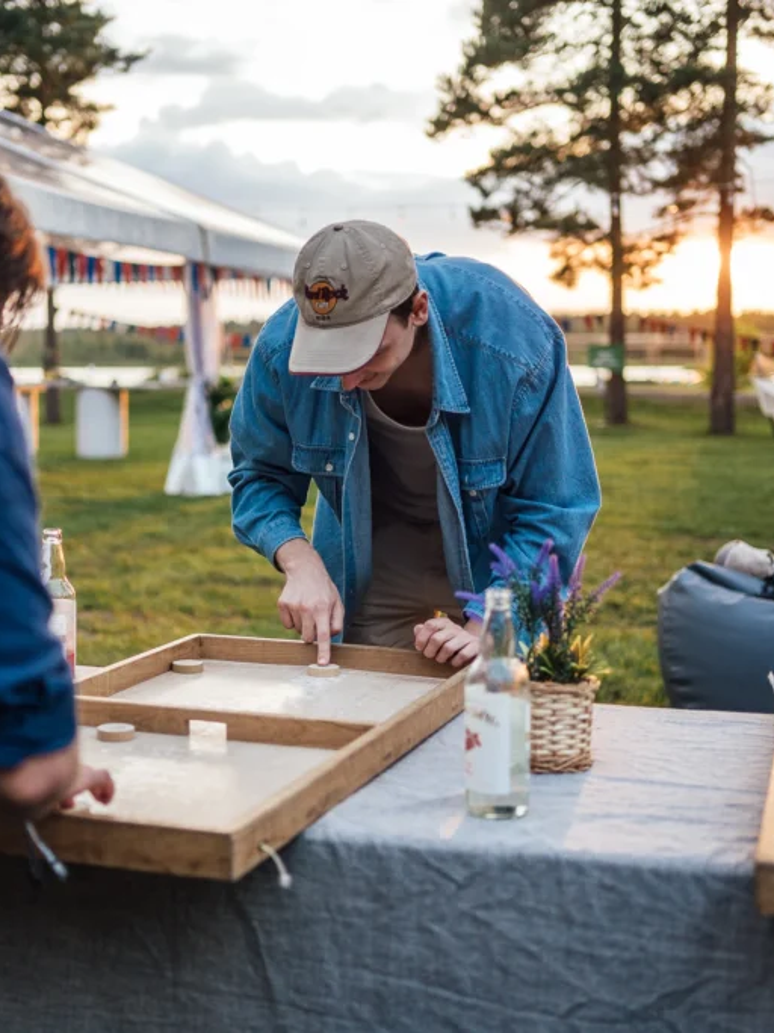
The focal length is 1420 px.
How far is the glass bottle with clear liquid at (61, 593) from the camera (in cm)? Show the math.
Edges: (51, 527), (74, 676)
Real size ≈ 26.0 cm
Size in the image = √((74 − 51)² + (676 − 527)²) = 151 px
Distance = focal length × real size ÷ size in the image = 1420 × 26.0 ÷ 151 = 244.5 cm
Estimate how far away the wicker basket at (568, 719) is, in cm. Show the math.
Edges: (564, 683), (564, 773)
Real size ≈ 12.4 cm
Size in the image = 773 − 683 = 90 px
Distance = focal length × real size ÷ size in the image = 1420 × 12.4 ÷ 90 = 195.6 cm
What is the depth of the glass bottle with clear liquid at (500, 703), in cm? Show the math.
Edges: (497, 588), (496, 819)
Real size ≈ 28.1 cm
Size in the image = √((497 − 496)² + (819 − 588)²) = 231 px
Distance = focal length × real size ÷ size in the image = 1420 × 28.1 ÷ 231 = 172.7 cm
